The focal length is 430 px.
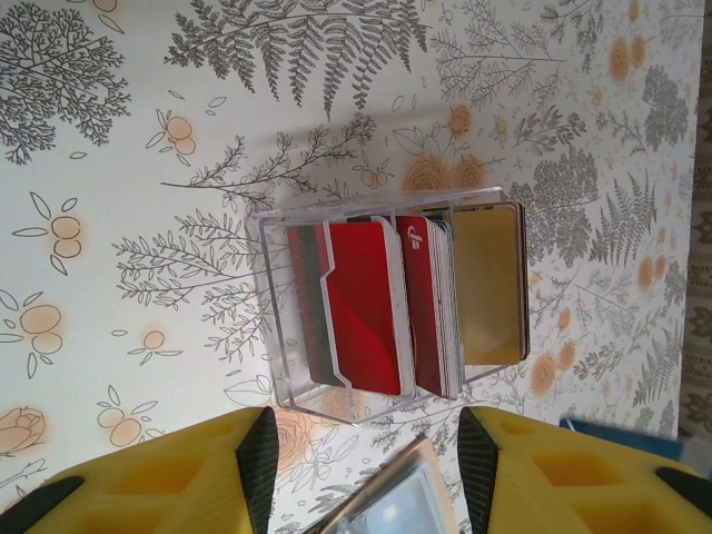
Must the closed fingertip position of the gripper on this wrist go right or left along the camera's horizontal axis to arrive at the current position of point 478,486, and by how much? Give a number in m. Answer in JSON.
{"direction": "right", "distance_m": 0.020}

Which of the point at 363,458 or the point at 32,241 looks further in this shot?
the point at 363,458

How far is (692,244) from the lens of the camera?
0.624 metres

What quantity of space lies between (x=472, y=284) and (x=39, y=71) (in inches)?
8.10

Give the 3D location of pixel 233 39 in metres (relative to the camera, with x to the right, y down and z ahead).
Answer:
(-0.059, -0.106, 0.199)

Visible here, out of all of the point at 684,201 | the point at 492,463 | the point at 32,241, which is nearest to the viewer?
the point at 492,463

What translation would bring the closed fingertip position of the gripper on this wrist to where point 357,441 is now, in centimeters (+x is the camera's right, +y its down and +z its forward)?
(-0.3, 7.4, 17.7)

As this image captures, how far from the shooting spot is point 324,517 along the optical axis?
0.261 m

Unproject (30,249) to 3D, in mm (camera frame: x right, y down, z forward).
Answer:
(-126, -7, 164)

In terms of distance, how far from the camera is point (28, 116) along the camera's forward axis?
0.159 meters

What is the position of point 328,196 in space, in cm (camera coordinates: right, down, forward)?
(-1.7, -3.9, 23.9)

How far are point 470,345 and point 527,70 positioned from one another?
227 mm

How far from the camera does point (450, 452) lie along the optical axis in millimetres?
325

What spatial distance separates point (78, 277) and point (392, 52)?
202mm

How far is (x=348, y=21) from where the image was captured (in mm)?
234

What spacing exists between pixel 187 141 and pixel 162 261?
55 mm

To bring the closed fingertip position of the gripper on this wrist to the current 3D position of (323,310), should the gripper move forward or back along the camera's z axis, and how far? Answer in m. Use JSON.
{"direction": "forward", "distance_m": 0.129}

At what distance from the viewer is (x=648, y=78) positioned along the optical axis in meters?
0.449

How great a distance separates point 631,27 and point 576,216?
19.8 centimetres

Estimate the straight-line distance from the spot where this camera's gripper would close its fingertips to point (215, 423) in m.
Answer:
0.032

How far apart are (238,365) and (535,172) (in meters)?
0.274

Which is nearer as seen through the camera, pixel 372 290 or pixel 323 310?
pixel 372 290

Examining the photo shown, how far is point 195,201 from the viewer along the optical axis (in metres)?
0.197

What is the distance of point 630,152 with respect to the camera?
444 mm

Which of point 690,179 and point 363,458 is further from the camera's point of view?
point 690,179

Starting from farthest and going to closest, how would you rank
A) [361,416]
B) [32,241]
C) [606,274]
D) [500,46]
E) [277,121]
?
[606,274] > [500,46] > [361,416] > [277,121] > [32,241]

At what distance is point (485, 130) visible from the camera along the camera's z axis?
309 millimetres
